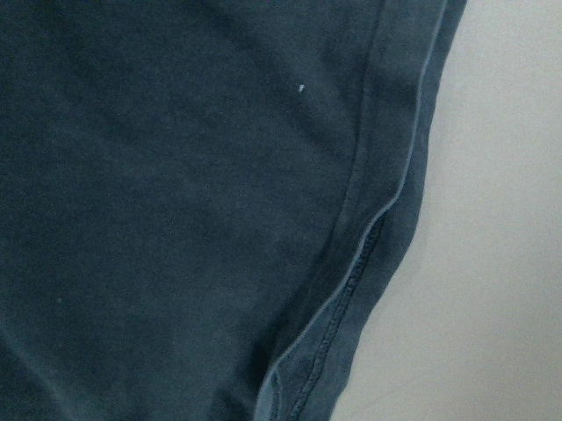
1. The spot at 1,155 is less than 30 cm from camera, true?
yes
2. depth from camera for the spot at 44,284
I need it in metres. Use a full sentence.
The distance from the camera to the spot at 44,284 is 0.16 m.
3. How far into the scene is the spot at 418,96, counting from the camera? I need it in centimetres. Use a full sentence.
Relative to the camera, the spot at 418,96 sits at a depth of 16 cm.
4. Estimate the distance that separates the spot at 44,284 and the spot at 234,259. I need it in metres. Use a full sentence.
Between the spot at 44,284 and the spot at 234,259, the distance is 0.07 m.
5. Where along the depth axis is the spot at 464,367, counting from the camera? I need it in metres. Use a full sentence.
In camera coordinates, the spot at 464,367 has a depth of 0.21 m.
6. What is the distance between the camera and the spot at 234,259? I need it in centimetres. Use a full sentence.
In this image, the depth of the spot at 234,259 is roughly 17 cm.
